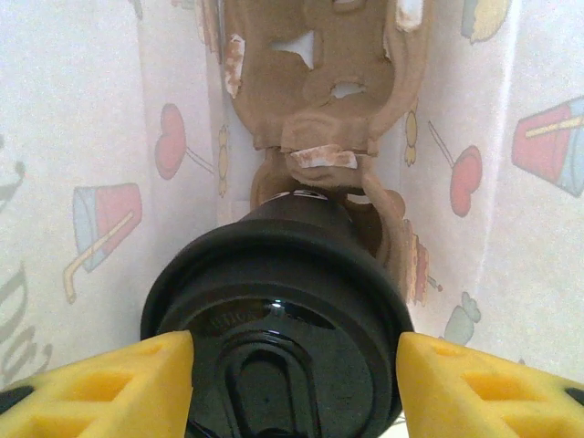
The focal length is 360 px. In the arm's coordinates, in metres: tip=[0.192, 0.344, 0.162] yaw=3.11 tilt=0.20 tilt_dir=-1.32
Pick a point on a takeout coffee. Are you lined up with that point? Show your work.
Takeout coffee: at (274, 274)
Spot straight below the gripper: (297, 350)
Offset right in the picture ≈ -0.005 m
Offset up in the picture ≈ 0.022 m
Picture right, in the arm's axes = (cos(yaw), sin(yaw)) = (cos(3.11), sin(3.11)) = (-1.000, 0.032)
Picture up, in the arm's axes = (-sin(yaw), cos(yaw)) = (-0.032, -1.000)
Move = offset right · picture right + offset up · picture up = -0.005 · (-1.000, 0.032) + 0.022 · (-0.032, -1.000) = (0.004, -0.022) m
Target = tip + move = (0.192, 0.344) + (0.004, -0.022) = (0.196, 0.322) m
Distance to move = √(0.004² + (-0.022)²) = 0.022 m
Lined up (within 0.02 m)? 0.022 ≥ 0.02, so no
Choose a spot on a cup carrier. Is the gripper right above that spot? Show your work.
Cup carrier: at (319, 73)
Spot straight below the gripper: (297, 350)
Offset right in the picture ≈ 0.006 m
Offset up in the picture ≈ 0.082 m
Picture right, in the arm's axes = (cos(yaw), sin(yaw)) = (cos(3.11), sin(3.11)) = (-1.000, 0.032)
Picture up, in the arm's axes = (-sin(yaw), cos(yaw)) = (-0.032, -1.000)
Move = offset right · picture right + offset up · picture up = 0.006 · (-1.000, 0.032) + 0.082 · (-0.032, -1.000) = (-0.009, -0.082) m
Target = tip + move = (0.192, 0.344) + (-0.009, -0.082) = (0.183, 0.262) m
Distance to move = √((-0.009)² + (-0.082)²) = 0.082 m
Lined up (within 0.02 m)? 0.082 ≥ 0.02, so no
